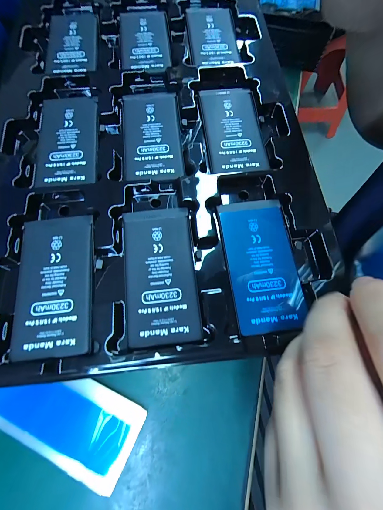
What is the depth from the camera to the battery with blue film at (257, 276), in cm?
14.7
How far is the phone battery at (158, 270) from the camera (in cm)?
14.2
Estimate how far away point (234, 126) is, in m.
0.179
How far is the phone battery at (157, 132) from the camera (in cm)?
17.8
